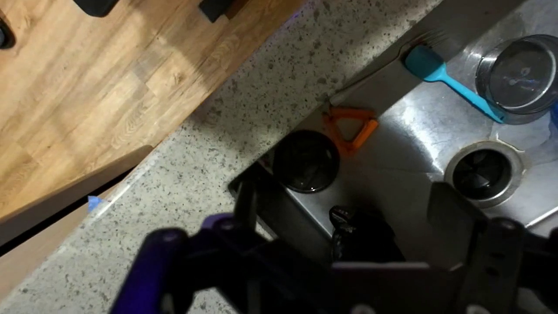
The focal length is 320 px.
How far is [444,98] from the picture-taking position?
487mm

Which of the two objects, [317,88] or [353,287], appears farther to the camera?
[317,88]

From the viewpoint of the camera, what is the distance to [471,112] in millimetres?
488

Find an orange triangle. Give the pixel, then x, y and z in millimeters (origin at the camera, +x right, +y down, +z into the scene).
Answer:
[351,127], at (112, -49, 511)

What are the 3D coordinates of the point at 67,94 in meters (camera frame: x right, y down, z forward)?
(-0.903, -0.266, 1.354)

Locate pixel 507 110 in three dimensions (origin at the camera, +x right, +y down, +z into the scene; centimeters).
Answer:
(32.8, -6.9, 46.4)

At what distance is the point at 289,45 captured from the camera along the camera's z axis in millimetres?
336

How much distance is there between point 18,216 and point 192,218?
52.9cm

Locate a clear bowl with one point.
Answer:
(521,73)

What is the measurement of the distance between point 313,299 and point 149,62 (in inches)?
53.67

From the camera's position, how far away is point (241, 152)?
14.90 inches

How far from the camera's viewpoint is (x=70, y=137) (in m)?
1.404

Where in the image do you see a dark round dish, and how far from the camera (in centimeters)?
(307, 161), 52.7 centimeters

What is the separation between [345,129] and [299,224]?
170 mm

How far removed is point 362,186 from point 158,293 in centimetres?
48.9

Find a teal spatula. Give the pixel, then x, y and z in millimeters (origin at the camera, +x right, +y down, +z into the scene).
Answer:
(453, 85), at (255, -107, 474)

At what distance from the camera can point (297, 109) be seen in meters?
0.356

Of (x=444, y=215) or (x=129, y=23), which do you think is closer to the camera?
(x=444, y=215)

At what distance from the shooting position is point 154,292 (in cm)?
8.3

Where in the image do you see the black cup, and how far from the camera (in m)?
[366, 238], 0.424 m

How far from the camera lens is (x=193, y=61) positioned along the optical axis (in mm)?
1238

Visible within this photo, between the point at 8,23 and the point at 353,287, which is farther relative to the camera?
the point at 8,23
